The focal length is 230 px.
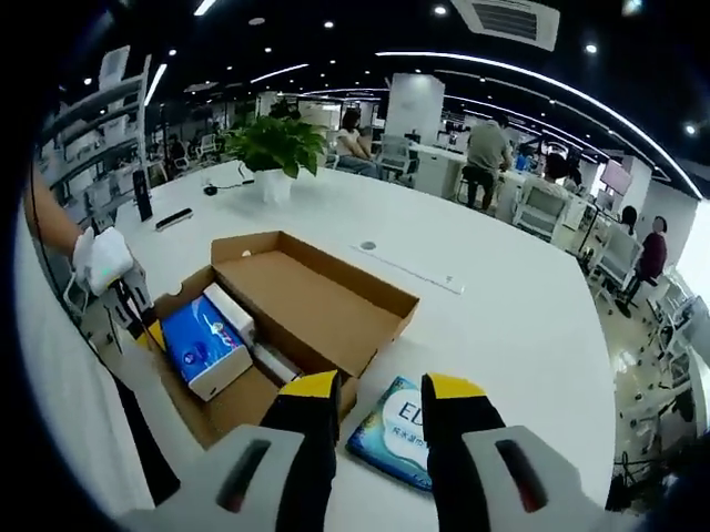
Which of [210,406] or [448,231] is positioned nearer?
[210,406]

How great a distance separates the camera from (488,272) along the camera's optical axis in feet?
1.59

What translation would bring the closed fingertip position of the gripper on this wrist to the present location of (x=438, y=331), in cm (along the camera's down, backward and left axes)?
(4.2, -22.6, -9.4)

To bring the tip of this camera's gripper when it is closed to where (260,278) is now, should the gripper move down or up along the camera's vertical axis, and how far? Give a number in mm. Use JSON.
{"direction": "up", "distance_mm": 43}

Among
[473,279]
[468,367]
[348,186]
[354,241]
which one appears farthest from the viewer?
[348,186]

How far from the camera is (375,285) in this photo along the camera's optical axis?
0.35m

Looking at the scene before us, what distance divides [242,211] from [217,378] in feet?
2.01

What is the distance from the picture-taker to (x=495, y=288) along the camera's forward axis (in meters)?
0.44

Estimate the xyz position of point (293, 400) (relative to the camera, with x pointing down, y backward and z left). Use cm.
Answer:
(4.8, -7.4, 3.0)

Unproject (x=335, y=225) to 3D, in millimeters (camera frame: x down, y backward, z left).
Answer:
(-121, -608, 98)

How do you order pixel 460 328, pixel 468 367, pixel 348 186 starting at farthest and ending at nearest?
pixel 348 186 → pixel 460 328 → pixel 468 367

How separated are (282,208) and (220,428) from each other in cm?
63.9

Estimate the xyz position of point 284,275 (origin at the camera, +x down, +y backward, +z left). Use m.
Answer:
(0.007, -0.375, 0.148)

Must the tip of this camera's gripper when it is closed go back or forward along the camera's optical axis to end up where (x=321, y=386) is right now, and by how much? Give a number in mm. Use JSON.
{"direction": "back", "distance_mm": 41}

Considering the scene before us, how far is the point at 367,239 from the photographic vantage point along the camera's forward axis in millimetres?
559

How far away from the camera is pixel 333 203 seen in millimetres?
728

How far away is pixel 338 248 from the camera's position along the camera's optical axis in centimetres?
52.2

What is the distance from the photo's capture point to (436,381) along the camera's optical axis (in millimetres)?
91

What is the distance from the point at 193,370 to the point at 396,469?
261 millimetres

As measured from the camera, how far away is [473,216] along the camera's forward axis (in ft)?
2.38

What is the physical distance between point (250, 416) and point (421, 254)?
458 millimetres

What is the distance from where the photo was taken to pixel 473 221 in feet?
2.29

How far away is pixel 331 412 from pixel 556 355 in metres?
0.43

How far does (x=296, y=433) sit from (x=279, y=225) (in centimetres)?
62.0

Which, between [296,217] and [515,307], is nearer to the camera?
[515,307]

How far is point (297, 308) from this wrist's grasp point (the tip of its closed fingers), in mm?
218
